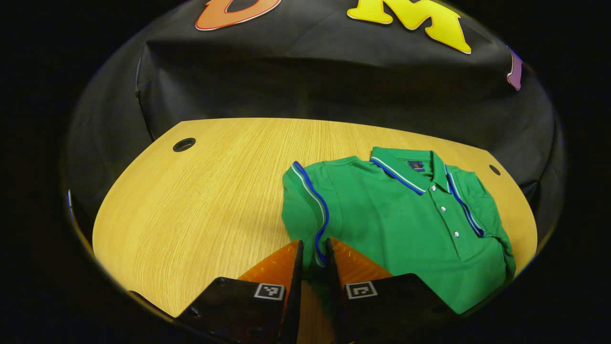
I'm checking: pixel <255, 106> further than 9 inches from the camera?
yes

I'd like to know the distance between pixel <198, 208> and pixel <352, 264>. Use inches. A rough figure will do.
About 6 inches, straight-line.

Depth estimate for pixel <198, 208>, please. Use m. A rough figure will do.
I'd estimate 0.14 metres.

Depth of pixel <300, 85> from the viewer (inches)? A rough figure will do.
Approximately 11 inches.

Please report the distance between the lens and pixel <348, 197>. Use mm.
Roughly 166 millimetres.

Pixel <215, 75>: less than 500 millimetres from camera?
yes

